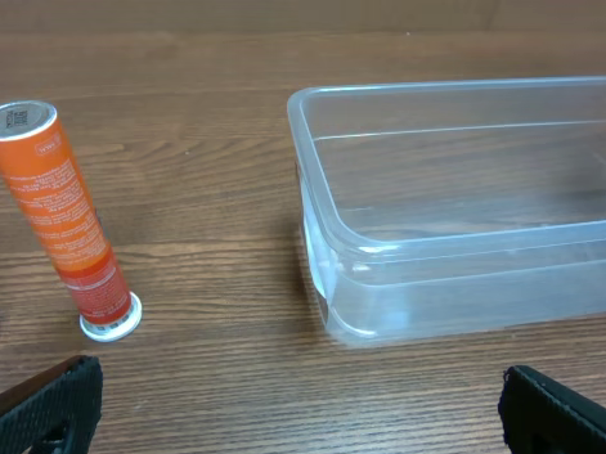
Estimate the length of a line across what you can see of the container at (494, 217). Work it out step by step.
Actual size ≈ 15.2 cm
Opposite edges: (494, 81), (523, 324)
Size in pixels = √((523 - 494)² + (324 - 81)²) = 245 px
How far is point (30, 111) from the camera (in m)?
0.15
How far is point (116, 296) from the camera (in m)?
0.22
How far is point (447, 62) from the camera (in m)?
0.52
